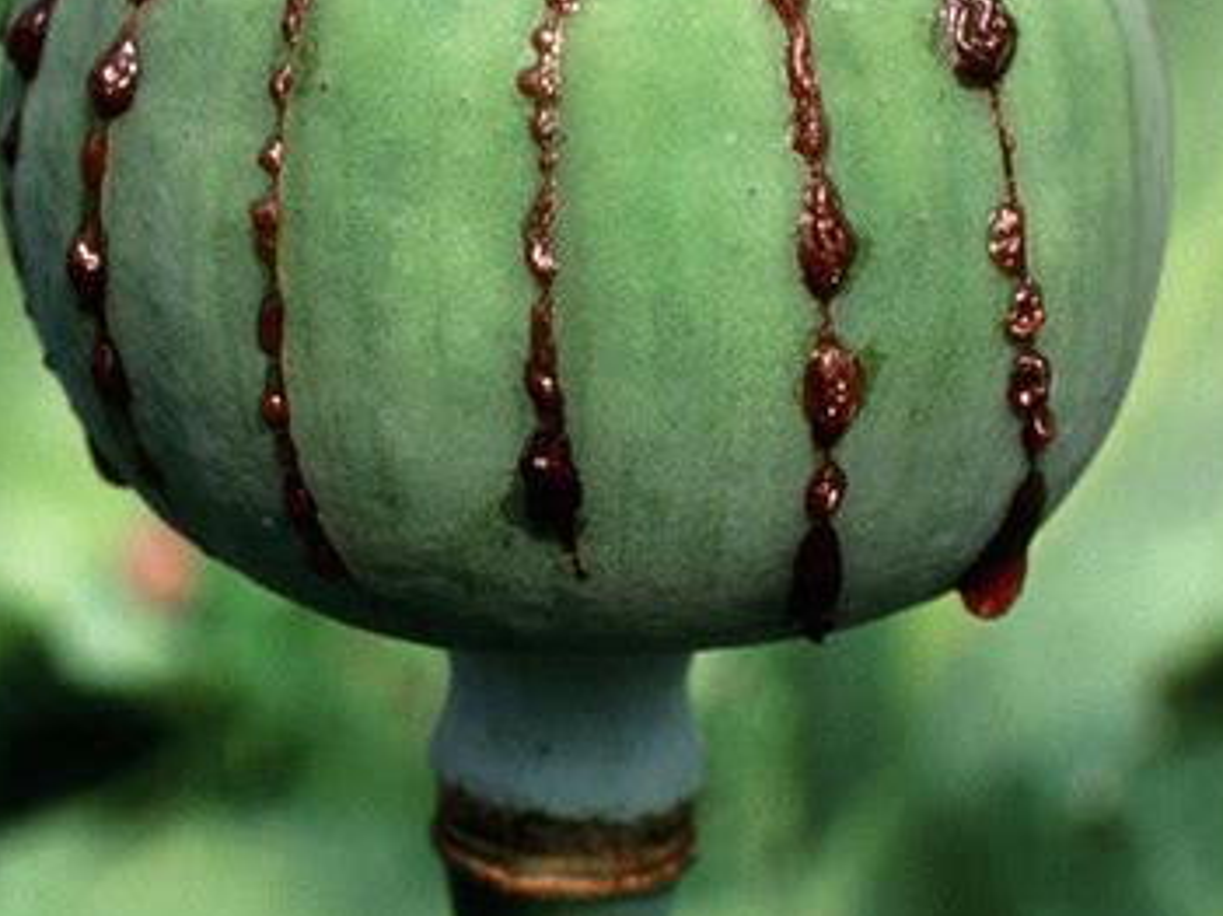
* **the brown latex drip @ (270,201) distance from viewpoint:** 9 inches.
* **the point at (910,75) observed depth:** 9 inches.
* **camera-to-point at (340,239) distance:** 9 inches.
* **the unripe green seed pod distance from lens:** 9 inches.
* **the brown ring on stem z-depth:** 10 inches.
